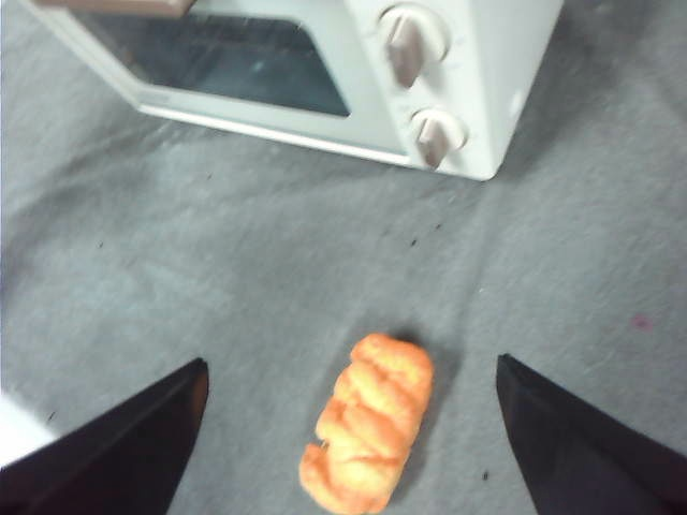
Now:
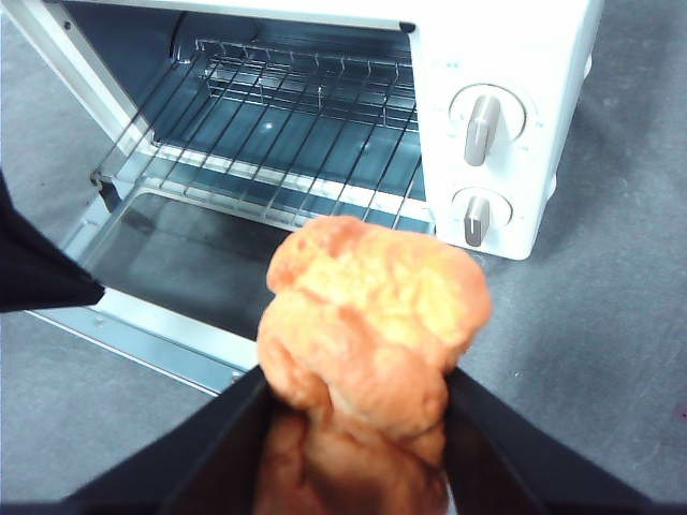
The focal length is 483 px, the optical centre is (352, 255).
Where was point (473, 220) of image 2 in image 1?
[426, 143]
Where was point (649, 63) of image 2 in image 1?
out of view
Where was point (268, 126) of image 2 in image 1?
[261, 65]
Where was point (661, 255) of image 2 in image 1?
[639, 168]
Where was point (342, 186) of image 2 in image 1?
[319, 119]
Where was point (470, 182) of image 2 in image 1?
[420, 106]
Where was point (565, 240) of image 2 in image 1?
[541, 159]
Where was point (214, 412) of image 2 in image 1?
on the gripper
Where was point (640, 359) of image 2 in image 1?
[603, 272]
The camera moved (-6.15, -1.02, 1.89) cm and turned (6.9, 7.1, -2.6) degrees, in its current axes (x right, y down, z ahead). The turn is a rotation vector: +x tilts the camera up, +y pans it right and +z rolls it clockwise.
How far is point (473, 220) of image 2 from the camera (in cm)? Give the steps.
Same point in image 1: (426, 143)
Lens distortion: small
Corrected for the turn = (426, 143) rotated by (-6.9, -7.1, 2.6) degrees = (368, 206)
Disparity in x = 368 - 473 = -105 px
Pixels from centre = 368 - 352 = 16 px
Depth = (focal length * move right - pixels from centre * move ahead) / disparity = (483 * (-6.15) - 16 * 1.89) / (-105) = (-2970.45 - 30.24) / (-105) = -3000.69 / (-105) = 28.6 cm
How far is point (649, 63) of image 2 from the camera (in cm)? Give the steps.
Same point in image 1: out of view, so can't triangulate
Depth ~ 43.5 cm
